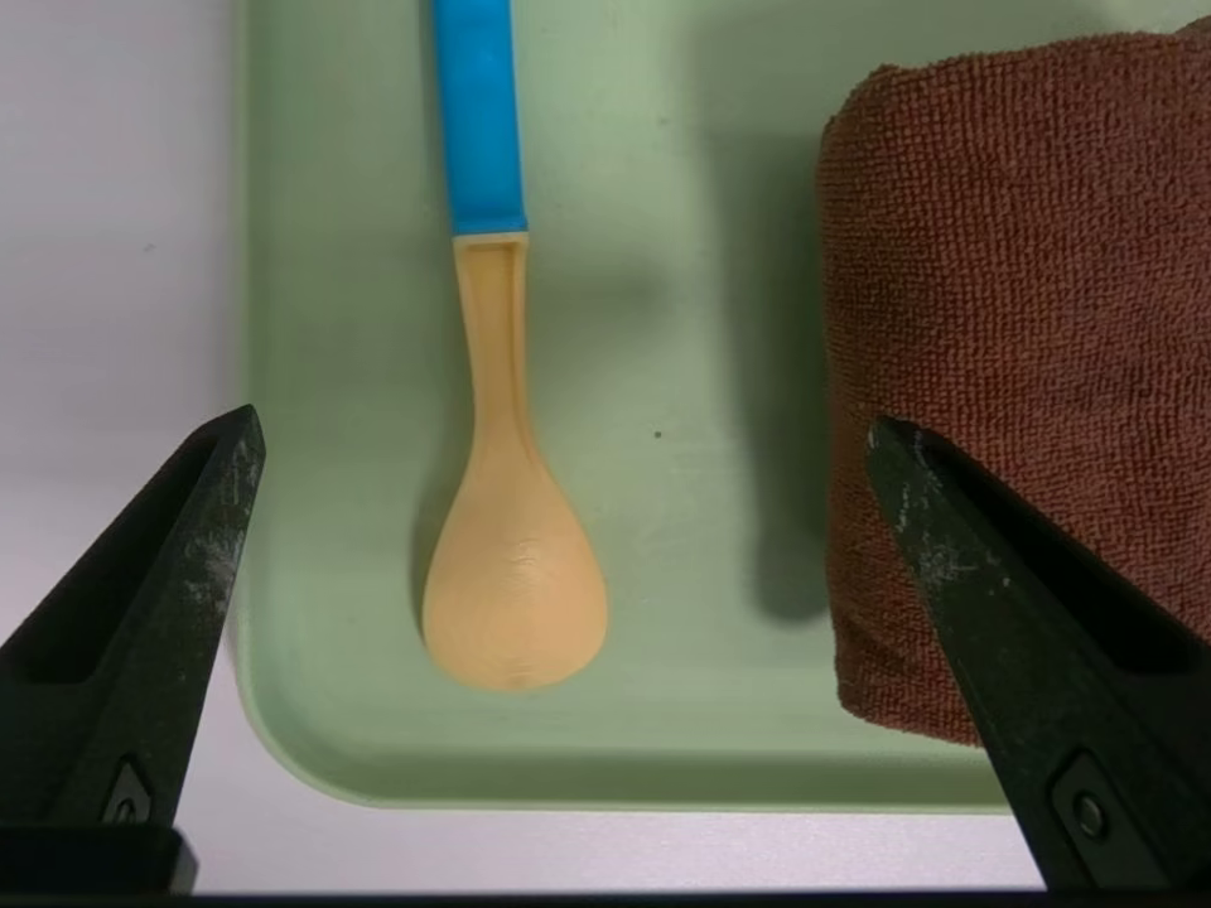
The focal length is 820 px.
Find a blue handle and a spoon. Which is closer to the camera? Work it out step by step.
Blue handle: at (468, 149), depth ≈ 15.5 cm
Spoon: at (514, 603), depth ≈ 17.9 cm
Depths: 15.5 < 17.9
Closer: blue handle
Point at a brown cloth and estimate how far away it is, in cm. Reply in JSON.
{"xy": [1062, 180], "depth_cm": 11.7}
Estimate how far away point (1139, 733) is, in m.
0.069
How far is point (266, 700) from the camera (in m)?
0.185
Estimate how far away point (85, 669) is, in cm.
7.6
